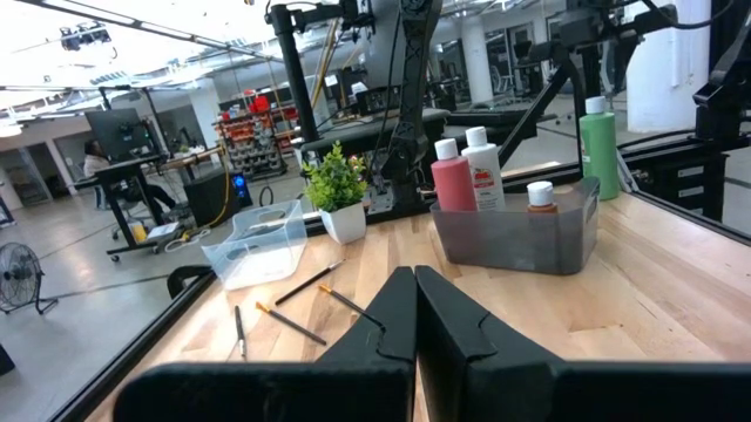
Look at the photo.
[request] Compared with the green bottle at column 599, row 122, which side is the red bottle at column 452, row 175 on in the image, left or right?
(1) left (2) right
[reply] (1) left
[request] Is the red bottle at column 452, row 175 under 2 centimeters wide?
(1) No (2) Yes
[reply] (1) No
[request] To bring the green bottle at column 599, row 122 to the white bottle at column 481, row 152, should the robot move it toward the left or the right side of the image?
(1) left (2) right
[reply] (1) left
